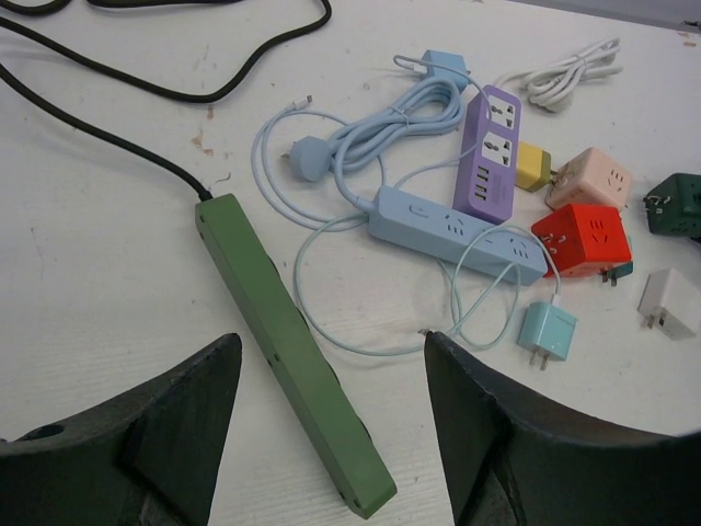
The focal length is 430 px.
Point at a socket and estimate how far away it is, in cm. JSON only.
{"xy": [485, 180], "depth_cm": 41.9}
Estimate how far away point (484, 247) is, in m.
0.377
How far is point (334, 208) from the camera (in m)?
0.387
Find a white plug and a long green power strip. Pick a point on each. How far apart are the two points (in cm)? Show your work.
White plug: at (670, 304), depth ≈ 44.5 cm
Long green power strip: at (340, 437), depth ≈ 28.4 cm
Gap in the image plane ≈ 35.0 cm
Depth gap = 44.5 − 28.4 = 16.1 cm
Straight-line distance = √(gap in the image plane² + depth gap²) = √(35.0² + 16.1²) = 38.5 cm
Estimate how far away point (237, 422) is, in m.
0.309
